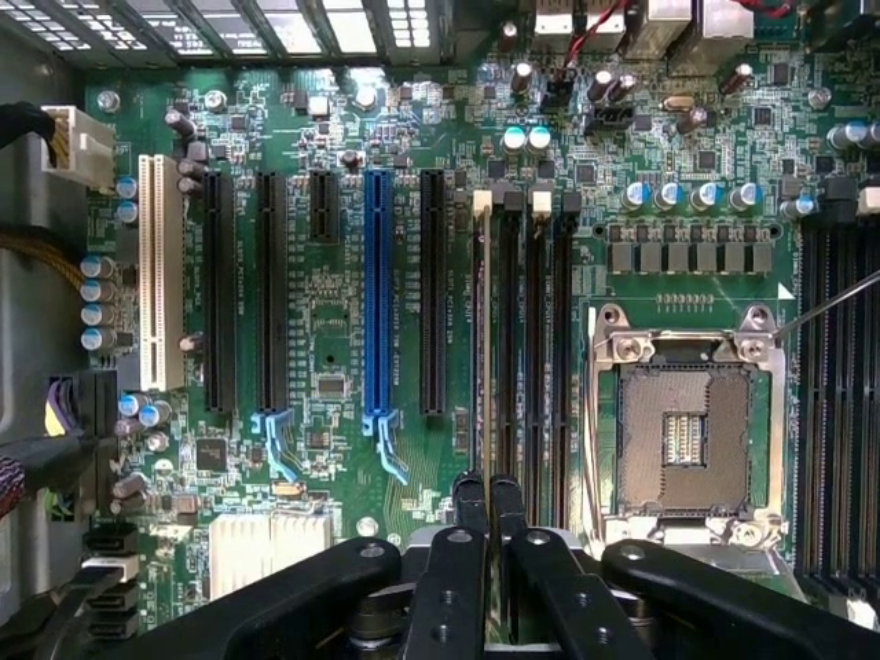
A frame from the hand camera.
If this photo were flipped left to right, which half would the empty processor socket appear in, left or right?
Left.
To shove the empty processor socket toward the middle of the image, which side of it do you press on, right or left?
Right.
